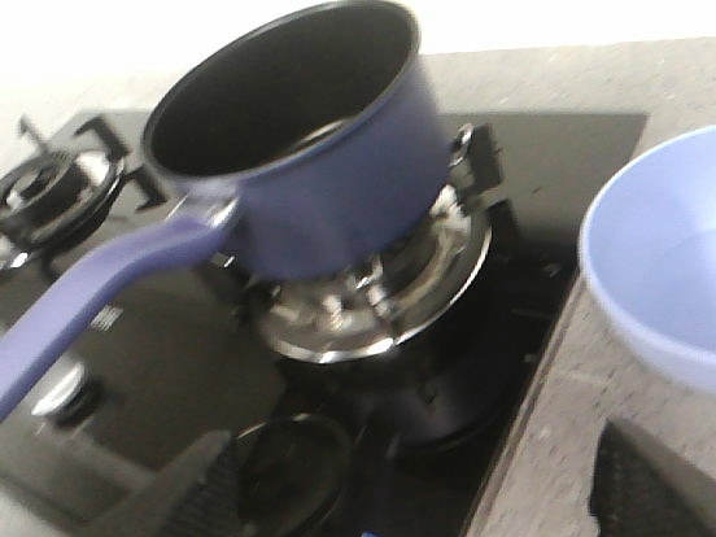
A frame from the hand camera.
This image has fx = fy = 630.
Of the gripper's right or left sides in the wrist camera view, which one has the long handle?
=> left
To approach the wrists from the side away from the long handle, do I come in from the right or left, in the camera view?
=> right
If the long handle were picked up and set down right beside the wrists, would it have moved mostly away from the camera or toward the camera?
=> toward the camera
Pulled directly away from the camera, would the wrists lead the way ahead of the long handle?
=> no
If each half of the frame held a separate inventory, which half's inventory, left or right, would contain the wrists?
=> right
